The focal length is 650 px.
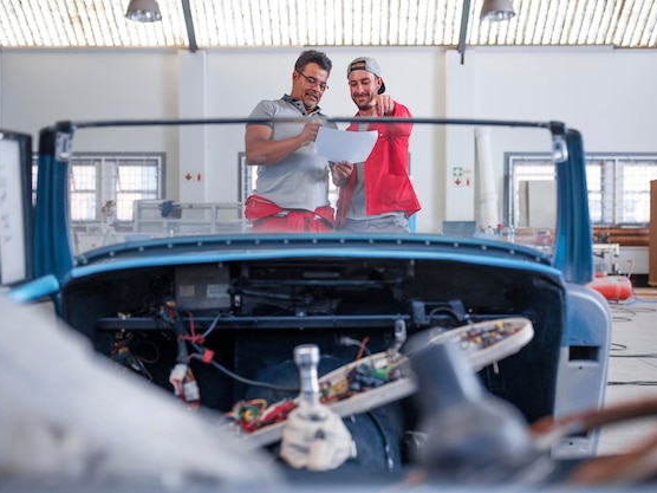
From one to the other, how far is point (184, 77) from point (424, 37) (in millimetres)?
4602

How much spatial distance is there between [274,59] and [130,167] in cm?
342

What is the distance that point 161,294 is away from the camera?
202cm

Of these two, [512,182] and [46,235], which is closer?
[46,235]

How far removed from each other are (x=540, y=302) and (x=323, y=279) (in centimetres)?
63

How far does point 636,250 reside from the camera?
12.4 meters

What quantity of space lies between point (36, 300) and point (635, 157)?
12.8 m

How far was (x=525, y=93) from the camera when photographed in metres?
12.5

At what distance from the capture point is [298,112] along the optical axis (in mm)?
3030

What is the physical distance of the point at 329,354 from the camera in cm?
203

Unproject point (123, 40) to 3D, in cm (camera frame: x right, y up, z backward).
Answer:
(-389, 390, -1251)

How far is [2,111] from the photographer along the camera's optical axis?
1269cm

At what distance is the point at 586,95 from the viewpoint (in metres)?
12.4

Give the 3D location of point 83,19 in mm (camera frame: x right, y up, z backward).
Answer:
(-4569, 4230, -12307)

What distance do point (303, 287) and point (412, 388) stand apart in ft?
1.73

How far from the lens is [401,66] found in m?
12.5

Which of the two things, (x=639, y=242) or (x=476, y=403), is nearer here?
(x=476, y=403)

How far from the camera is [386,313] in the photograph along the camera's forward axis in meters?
2.09

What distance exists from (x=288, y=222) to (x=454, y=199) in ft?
33.0

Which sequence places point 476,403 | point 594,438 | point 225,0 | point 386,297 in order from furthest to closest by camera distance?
point 225,0 > point 386,297 > point 594,438 > point 476,403

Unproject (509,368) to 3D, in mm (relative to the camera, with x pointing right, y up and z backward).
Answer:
(577, -387, -2067)

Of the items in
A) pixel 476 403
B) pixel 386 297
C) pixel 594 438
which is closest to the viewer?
pixel 476 403

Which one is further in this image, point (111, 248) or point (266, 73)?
point (266, 73)
